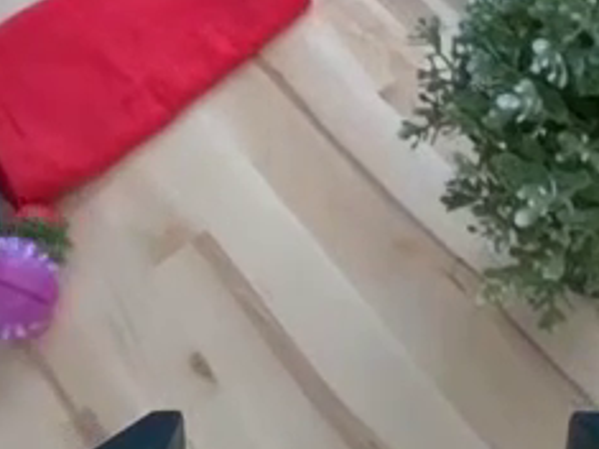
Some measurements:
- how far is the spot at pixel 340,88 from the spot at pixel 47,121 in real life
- Approximately 18.1 cm.
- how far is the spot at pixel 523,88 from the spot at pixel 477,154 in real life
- Approximately 5.2 cm.
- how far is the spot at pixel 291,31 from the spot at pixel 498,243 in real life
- Approximately 27.3 cm.
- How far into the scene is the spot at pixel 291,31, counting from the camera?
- Approximately 54.6 cm.
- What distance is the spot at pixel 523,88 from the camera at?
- Approximately 28.0 cm.
